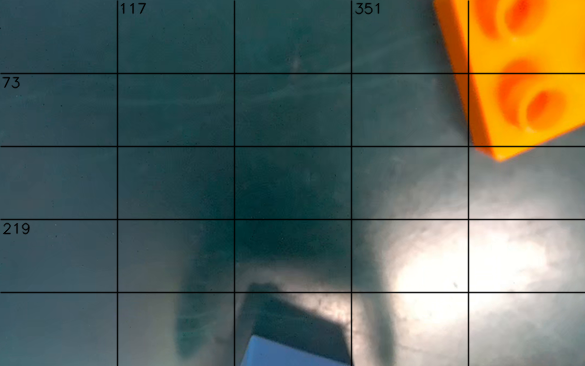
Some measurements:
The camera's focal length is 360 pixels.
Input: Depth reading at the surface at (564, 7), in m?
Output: 0.068
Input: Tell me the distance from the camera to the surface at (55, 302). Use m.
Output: 0.097
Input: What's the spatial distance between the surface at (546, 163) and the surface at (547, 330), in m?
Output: 0.044
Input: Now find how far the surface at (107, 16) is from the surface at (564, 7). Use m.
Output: 0.086
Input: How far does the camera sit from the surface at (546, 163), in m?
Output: 0.084
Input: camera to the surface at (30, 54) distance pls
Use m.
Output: 0.077
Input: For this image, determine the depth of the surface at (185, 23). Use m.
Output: 0.075
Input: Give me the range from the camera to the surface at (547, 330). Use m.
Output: 0.098
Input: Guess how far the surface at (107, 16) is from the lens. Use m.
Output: 0.075
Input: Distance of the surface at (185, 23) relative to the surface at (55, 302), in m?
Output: 0.078
